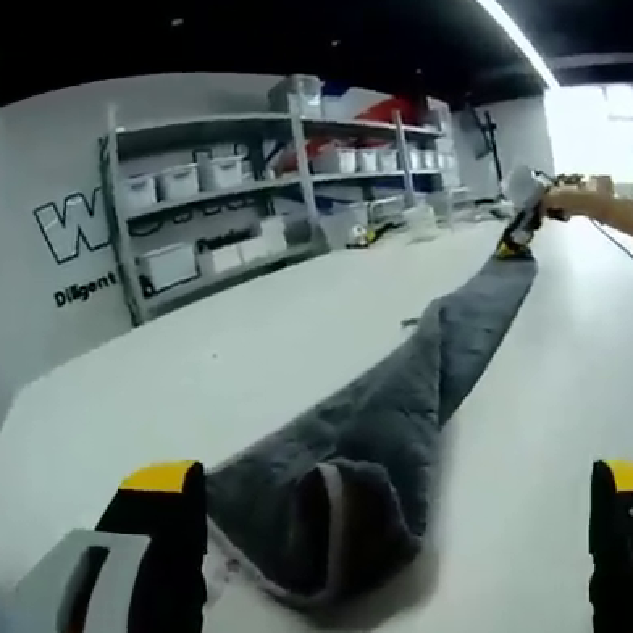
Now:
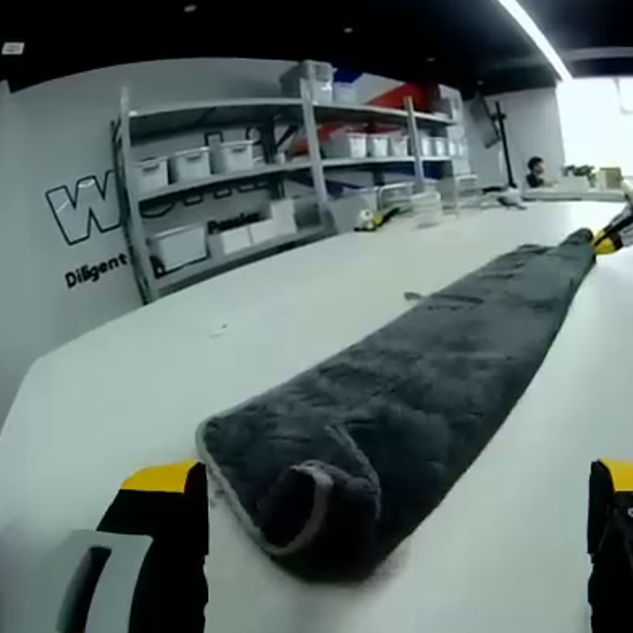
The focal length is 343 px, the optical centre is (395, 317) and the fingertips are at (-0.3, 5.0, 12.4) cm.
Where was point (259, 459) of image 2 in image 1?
[264, 509]
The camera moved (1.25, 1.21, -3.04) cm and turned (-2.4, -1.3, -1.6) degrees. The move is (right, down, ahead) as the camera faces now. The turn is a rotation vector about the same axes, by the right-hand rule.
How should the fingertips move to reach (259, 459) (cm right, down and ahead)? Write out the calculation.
Match in image 1: (264, 509)
Lens distortion: too large to triangulate
Estimated depth ≈ 20.4 cm
Right of the camera ≈ -9.2 cm
Down from the camera ≈ 9.5 cm
Offset = (right, down, depth) - fingertips = (-9.2, 9.5, 20.4) - (-0.3, 5.0, 12.4) = (-8.9, 4.5, 8.0) cm
If I closed now, would that point be between the fingertips? no
